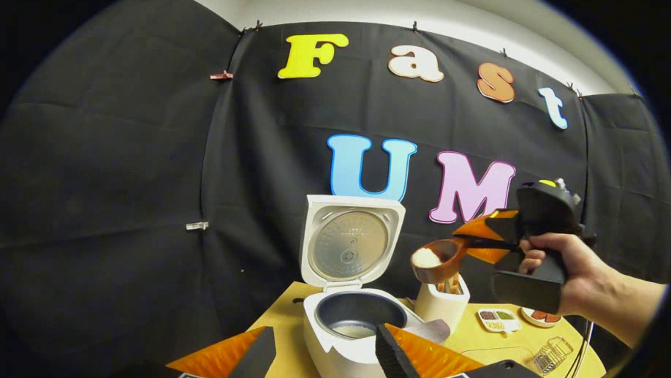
[request] Is the surface at column 248, row 118 nearer the camera than the surface at column 360, row 347, or is it the reverse?
[reply] the surface at column 360, row 347
[request] Is the surface at column 314, row 125 nearer the camera than the surface at column 240, row 344, or is it the reverse?
[reply] the surface at column 240, row 344
[request] depth from camera for the surface at column 257, row 111
Measure in inches. A rough figure will do.
[reply] 35 inches
[request] I'm wondering how far the surface at column 314, row 125 is from the surface at column 405, row 265. Measure in inches. A rough figure will do.
[reply] 28 inches
[request] Estimate how far from the lens the surface at column 405, row 265 is. Measure in inches. A rough figure will do.
[reply] 33 inches
[request] In three-dimensional space, how far apart are the surface at column 257, row 111 and the surface at column 248, row 118 (inches)? A rough figure will do.
[reply] 2 inches
[request] Estimate, in the real 3D scene, the distance from the surface at column 240, row 344 to the surface at column 360, row 347. Measure in inches. A rough figure will do.
[reply] 11 inches
[request] How far away from the viewer does the surface at column 228, row 318 sit (inches)? A rough figure will do.
[reply] 32 inches
